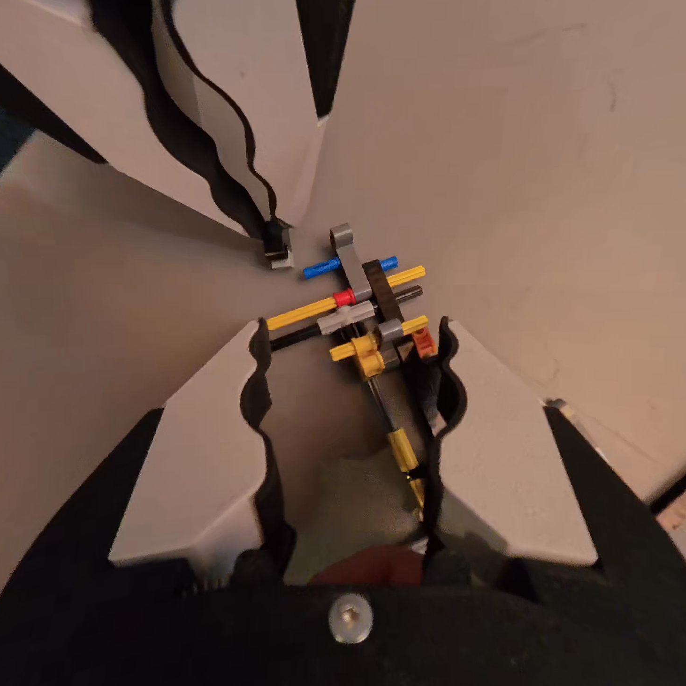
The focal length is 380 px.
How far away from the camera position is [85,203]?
183 millimetres

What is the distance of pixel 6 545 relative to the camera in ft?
0.506

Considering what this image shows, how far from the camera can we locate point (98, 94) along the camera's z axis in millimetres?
91

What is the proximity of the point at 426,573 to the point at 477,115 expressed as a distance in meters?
0.201

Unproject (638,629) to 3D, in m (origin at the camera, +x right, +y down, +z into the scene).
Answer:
(0.041, 0.040, 0.049)

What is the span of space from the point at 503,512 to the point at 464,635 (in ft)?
0.079

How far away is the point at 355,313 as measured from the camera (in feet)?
0.512

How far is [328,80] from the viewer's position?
0.307ft

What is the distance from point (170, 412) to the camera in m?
0.088

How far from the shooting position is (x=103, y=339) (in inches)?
6.71

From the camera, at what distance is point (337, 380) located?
0.163 meters

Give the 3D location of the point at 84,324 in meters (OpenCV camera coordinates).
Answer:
(-0.114, -0.007, 0.172)

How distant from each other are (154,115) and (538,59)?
7.41 inches

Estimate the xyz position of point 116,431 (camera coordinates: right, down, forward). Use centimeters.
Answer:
(-9.6, 3.9, 16.2)

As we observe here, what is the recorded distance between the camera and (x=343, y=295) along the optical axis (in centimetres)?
15.8

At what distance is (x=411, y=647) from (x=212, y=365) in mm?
81

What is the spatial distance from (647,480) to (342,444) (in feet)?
0.417
